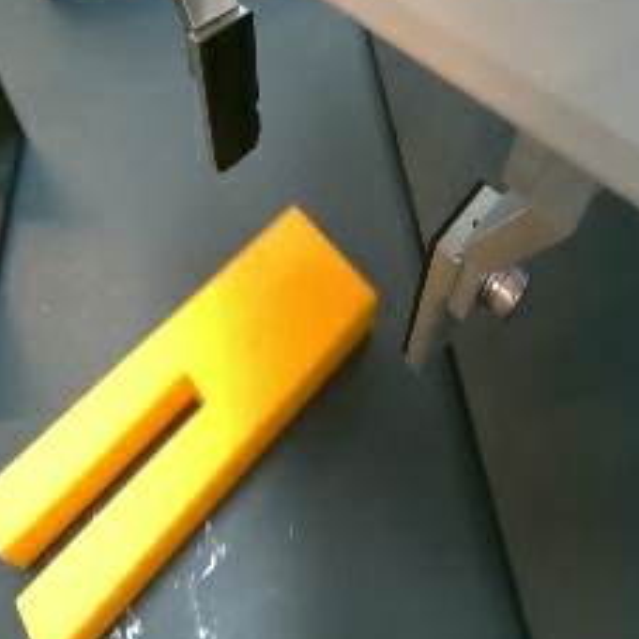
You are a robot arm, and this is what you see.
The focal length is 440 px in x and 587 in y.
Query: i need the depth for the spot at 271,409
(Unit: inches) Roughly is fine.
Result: 6 in
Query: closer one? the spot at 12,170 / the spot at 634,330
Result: the spot at 634,330
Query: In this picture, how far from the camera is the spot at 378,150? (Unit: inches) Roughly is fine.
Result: 10 in
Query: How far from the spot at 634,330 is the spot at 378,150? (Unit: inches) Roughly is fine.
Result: 6 in
